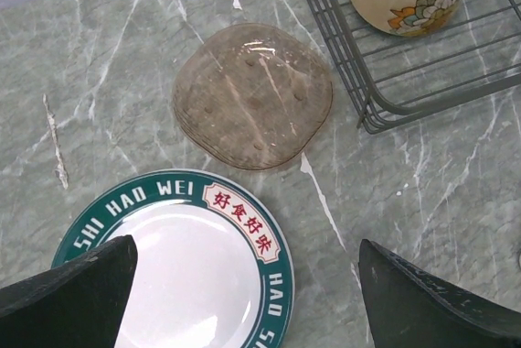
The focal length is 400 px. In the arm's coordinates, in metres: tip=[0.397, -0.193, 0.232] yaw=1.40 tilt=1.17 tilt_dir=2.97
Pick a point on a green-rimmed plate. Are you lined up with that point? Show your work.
Green-rimmed plate: at (210, 299)
Spot straight below the gripper: (255, 285)
Gap right in the picture: about -0.038 m
Gap up in the picture: about -0.012 m
Picture right, in the arm's axes = (cos(yaw), sin(yaw)) = (cos(1.40), sin(1.40)) = (0.170, 0.985)
Picture up, in the arm's axes = (-sin(yaw), cos(yaw)) = (-0.985, 0.170)
Move = gap right * picture right + gap up * picture up = -0.038 * (0.170, 0.985) + (-0.012) * (-0.985, 0.170) = (0.005, -0.039) m
New position = tip + move = (0.397, -0.193) + (0.005, -0.039) = (0.402, -0.232) m
Distance to move = sqrt(0.005^2 + (-0.039)^2) = 0.039 m
Lined up (within 0.02 m)? 0.039 >= 0.02, so no
